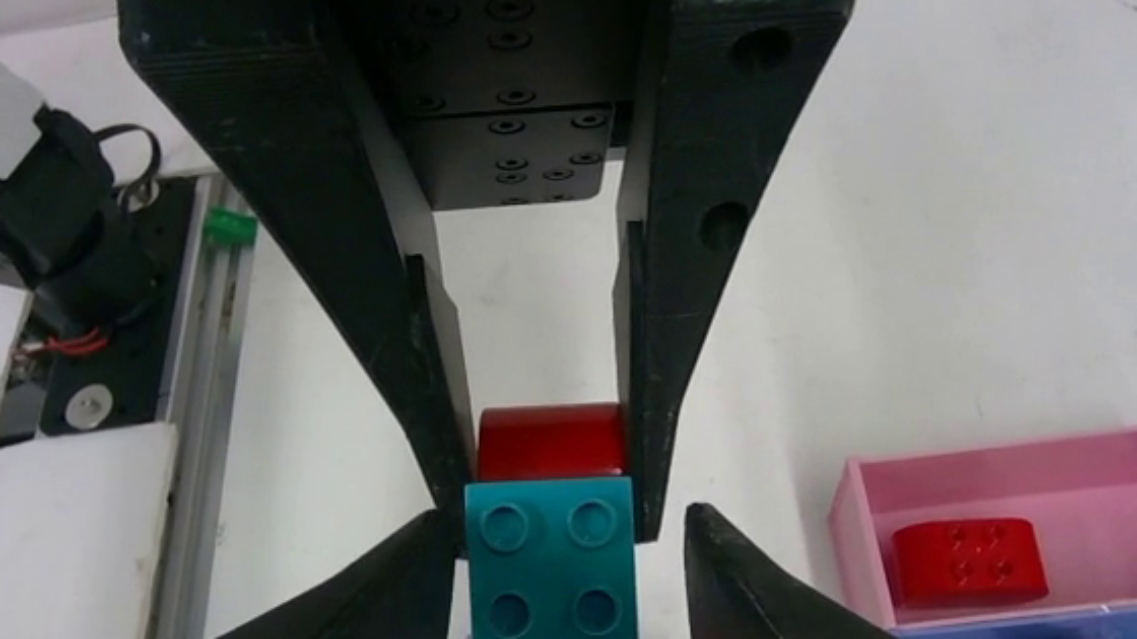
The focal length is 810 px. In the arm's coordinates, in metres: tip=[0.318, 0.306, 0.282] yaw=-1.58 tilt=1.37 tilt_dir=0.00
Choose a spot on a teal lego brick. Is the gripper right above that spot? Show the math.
Teal lego brick: pixel (549, 542)
Spot straight below the gripper: (570, 529)
Error right in the image ≈ -0.004 m
Error up in the image ≈ -0.002 m
Image right, in the arm's axes = (cos(yaw), sin(yaw)) = (cos(-1.58), sin(-1.58)) = (-0.009, -1.000)
Image up, in the arm's axes = (-sin(yaw), cos(yaw)) = (1.000, -0.009)
Move = error right × image right + error up × image up = -0.004 × (-0.009, -1.000) + (-0.002) × (1.000, -0.009) = (-0.002, 0.004) m
Target = tip + move = (0.318, 0.306) + (-0.002, 0.004) = (0.316, 0.310) m
Distance to move = √((-0.002)² + 0.004²) = 0.004 m
Lined up (within 0.02 m)? 0.004 < 0.02, so yes
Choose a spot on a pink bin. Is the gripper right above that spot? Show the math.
Pink bin: pixel (1131, 508)
Spot straight below the gripper: (570, 529)
Error right in the image ≈ 0.249 m
Error up in the image ≈ 0.091 m
Image right, in the arm's axes = (cos(yaw), sin(yaw)) = (cos(-1.58), sin(-1.58)) = (-0.009, -1.000)
Image up, in the arm's axes = (-sin(yaw), cos(yaw)) = (1.000, -0.009)
Move = error right × image right + error up × image up = 0.249 × (-0.009, -1.000) + 0.091 × (1.000, -0.009) = (0.089, -0.250) m
Target = tip + move = (0.318, 0.306) + (0.089, -0.250) = (0.407, 0.056) m
Distance to move = √(0.089² + (-0.250)²) = 0.265 m
Lined up (within 0.02 m)? 0.265 ≥ 0.02, so no
